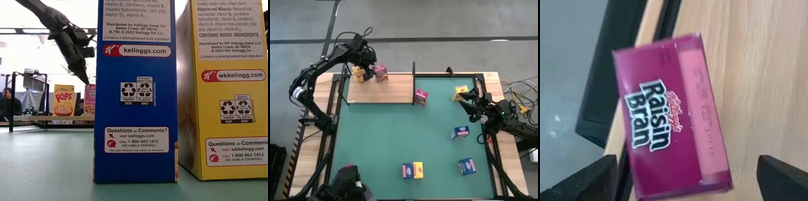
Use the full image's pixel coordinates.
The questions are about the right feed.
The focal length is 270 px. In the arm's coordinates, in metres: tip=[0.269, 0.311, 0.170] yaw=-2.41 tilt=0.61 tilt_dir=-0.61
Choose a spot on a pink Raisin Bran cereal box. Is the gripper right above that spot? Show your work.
Pink Raisin Bran cereal box: at (670, 117)
Where the gripper would land: (689, 166)
Offset right in the image ≈ -0.008 m
Offset up in the image ≈ 0.021 m
Image right, in the arm's axes = (cos(yaw), sin(yaw)) = (cos(-2.41), sin(-2.41)) = (-0.744, -0.668)
Image up, in the arm's axes = (-sin(yaw), cos(yaw)) = (0.668, -0.744)
Move = offset right × image right + offset up × image up = -0.008 × (-0.744, -0.668) + 0.021 × (0.668, -0.744) = (0.020, -0.010) m
New position = tip + move = (0.269, 0.311) + (0.020, -0.010) = (0.289, 0.301) m
Length of the move = √(0.020² + (-0.010)²) = 0.022 m
Lined up (within 0.02 m)? 0.022 ≥ 0.02, so no
